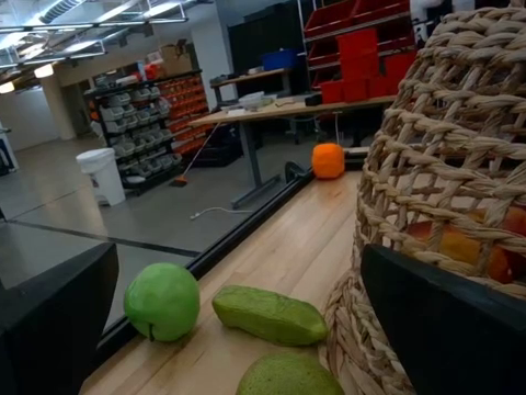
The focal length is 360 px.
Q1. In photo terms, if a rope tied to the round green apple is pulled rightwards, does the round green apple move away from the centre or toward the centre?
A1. Toward the centre

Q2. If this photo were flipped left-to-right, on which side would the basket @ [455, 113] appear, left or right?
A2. Left

